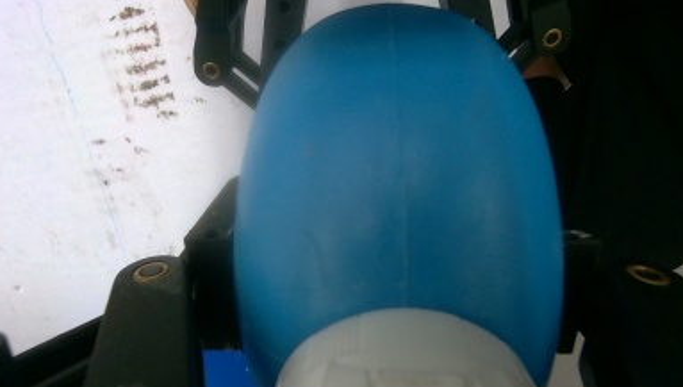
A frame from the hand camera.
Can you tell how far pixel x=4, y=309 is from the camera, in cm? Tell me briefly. About 34.6 centimetres from the camera.
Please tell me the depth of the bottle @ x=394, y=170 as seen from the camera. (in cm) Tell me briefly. Maybe 6.5 centimetres.
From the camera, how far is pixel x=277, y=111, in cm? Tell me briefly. Depth: 7.4 centimetres.
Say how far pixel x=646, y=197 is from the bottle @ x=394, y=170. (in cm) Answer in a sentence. My estimate is 39.3 centimetres.
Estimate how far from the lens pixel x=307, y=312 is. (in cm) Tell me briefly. 6.5 centimetres.
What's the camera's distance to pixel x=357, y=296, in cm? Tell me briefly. Looks like 6.4 centimetres.
